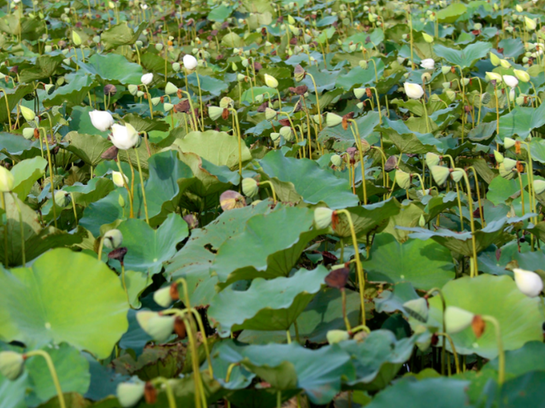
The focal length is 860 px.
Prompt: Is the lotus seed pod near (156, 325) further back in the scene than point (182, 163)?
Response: no

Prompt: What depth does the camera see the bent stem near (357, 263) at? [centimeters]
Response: 249.6 cm

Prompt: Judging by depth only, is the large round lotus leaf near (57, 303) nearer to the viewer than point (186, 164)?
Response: yes

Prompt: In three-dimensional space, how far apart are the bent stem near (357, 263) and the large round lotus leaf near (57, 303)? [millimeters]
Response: 857 mm

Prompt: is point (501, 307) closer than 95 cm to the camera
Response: no

